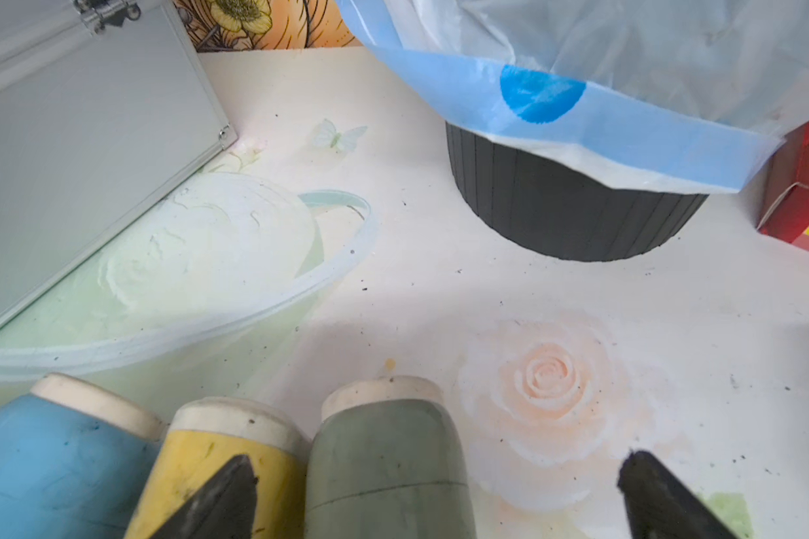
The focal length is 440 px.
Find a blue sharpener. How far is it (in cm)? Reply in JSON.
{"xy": [21, 504], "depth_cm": 14.1}
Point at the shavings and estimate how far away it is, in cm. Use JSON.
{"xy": [735, 380], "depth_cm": 23.9}
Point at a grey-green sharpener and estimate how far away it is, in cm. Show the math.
Position in the image: (388, 498)
Edge pixels: (305, 512), (469, 488)
Size in pixels = √((469 - 305)² + (512 - 488)²) = 166 px
Real size ≈ 5.4 cm
Depth = focal length · real size / size in pixels = 440 · 5.4 / 166 = 14.3 cm
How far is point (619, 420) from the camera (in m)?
0.229
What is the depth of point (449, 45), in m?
0.179
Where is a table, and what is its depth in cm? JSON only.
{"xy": [427, 272], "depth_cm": 28.5}
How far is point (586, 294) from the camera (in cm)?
27.3
